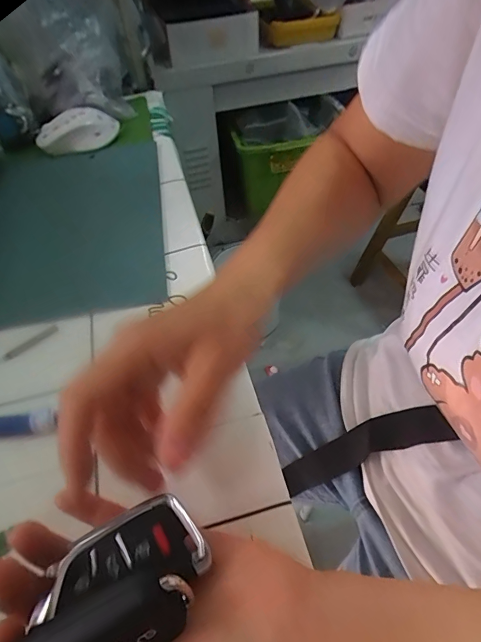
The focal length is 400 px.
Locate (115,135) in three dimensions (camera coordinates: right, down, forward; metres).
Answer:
(-0.157, -0.233, 0.511)

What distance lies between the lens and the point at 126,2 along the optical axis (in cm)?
56.3

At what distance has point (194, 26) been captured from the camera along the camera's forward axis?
1.02m

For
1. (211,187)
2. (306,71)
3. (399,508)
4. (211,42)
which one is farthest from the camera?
(211,187)

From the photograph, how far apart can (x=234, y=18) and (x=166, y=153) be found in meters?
0.86

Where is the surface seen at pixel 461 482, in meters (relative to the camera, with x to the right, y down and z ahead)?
(0.157, 0.115, 0.283)

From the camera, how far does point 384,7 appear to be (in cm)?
119.1

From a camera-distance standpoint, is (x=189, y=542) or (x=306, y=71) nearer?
(x=189, y=542)

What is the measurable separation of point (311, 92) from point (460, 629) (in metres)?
1.28

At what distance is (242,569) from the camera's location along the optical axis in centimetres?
16.7

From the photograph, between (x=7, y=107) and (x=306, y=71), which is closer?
(x=7, y=107)

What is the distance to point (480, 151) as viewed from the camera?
215mm

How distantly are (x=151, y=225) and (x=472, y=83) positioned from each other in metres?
0.62

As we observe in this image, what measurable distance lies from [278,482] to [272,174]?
1.18 m

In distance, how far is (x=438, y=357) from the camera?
0.824ft

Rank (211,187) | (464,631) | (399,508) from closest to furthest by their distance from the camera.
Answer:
1. (464,631)
2. (399,508)
3. (211,187)

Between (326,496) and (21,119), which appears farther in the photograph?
(21,119)

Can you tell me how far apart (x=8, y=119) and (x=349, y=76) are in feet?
3.29

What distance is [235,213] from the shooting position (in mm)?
1472

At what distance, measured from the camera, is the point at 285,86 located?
1.16m

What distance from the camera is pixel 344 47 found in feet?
3.81

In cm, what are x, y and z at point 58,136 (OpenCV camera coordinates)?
(-22.0, -22.3, 49.0)

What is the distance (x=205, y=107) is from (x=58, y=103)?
0.70 m
